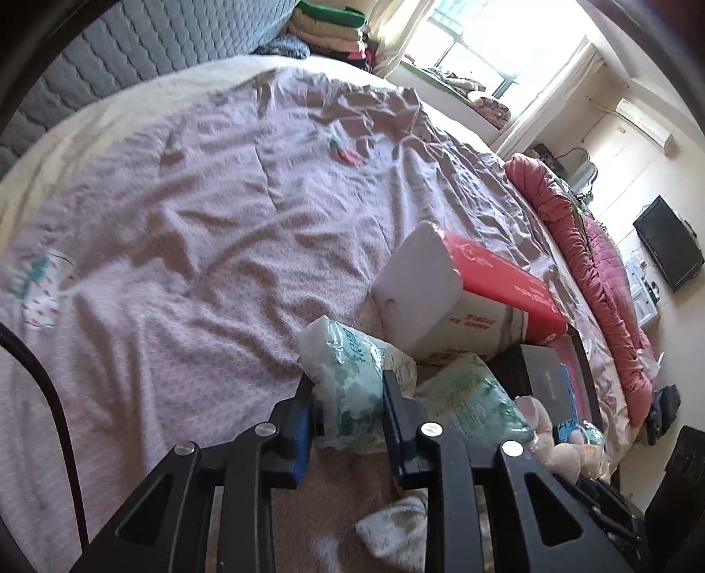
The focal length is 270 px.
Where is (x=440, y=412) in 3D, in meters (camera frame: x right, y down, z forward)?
(0.054, 0.062, 0.146)

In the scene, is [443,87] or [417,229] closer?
[417,229]

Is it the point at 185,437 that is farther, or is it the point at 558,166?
the point at 558,166

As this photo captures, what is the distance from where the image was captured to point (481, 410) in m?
0.135

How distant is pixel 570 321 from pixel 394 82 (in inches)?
106.41

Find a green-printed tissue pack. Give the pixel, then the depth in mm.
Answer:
[352,378], 96 mm

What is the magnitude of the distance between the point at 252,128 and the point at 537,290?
1.191ft

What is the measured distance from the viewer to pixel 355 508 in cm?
11.9

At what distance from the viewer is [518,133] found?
207.5 cm

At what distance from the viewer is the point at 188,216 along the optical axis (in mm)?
166

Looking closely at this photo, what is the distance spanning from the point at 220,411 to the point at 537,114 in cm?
345.6

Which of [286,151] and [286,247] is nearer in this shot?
[286,247]

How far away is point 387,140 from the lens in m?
0.437

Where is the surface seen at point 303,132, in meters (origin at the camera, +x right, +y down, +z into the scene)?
(-0.064, -0.240, 0.311)

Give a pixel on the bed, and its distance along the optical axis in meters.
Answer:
(176, 220), 0.158 meters

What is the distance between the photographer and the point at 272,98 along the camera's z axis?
12.48 inches

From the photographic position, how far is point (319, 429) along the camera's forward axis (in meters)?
0.092

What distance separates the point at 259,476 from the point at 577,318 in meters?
0.708

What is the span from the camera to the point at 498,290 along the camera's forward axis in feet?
0.520
